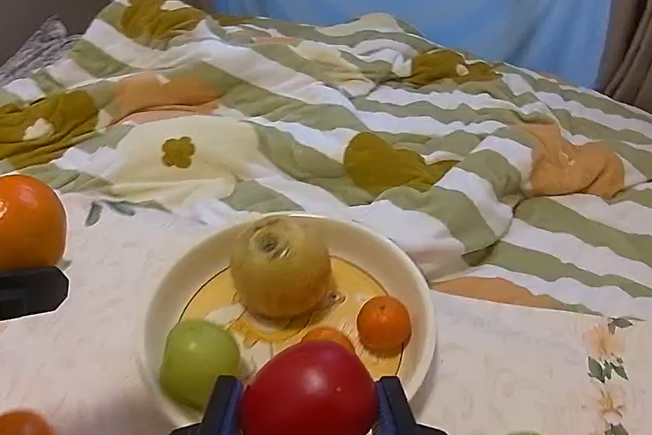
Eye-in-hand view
A gripper closing on the big yellow fruit at x=280, y=265 needs an opening of about 6.7 centimeters.
Relative to the camera, the big yellow fruit at x=280, y=265 sits at a depth of 29.9 centimeters.
The camera sees the red tomato at x=310, y=400 at a depth of 10.5 centimeters.
From the viewpoint of this photo, the bowl is 35.6 centimeters away.
